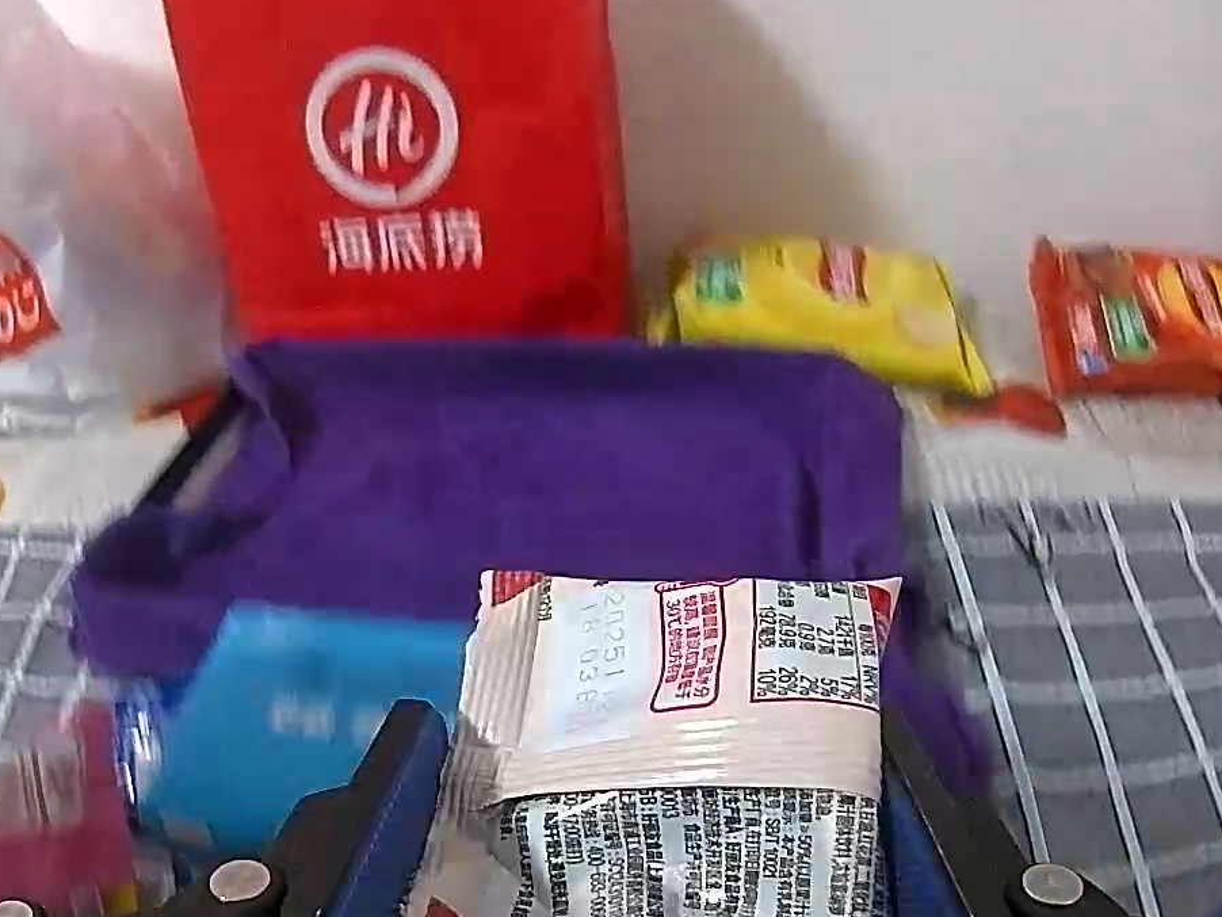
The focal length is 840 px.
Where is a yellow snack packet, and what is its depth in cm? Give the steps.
Location: (882, 308)
Opposite edges: (671, 277), (965, 328)
Span in pixels = √((965 - 671)² + (328 - 277)²) = 298 px
Physical span ≈ 17.1 cm
Distance from the camera = focal length × physical span / span in pixels = 840 × 17.1 / 298 = 48.2 cm
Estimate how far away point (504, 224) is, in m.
0.405
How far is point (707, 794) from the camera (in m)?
0.095
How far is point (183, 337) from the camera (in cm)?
45.4
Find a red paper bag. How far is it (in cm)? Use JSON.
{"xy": [400, 81], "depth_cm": 35.7}
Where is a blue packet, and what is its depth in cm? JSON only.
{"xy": [279, 711], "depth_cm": 22.8}
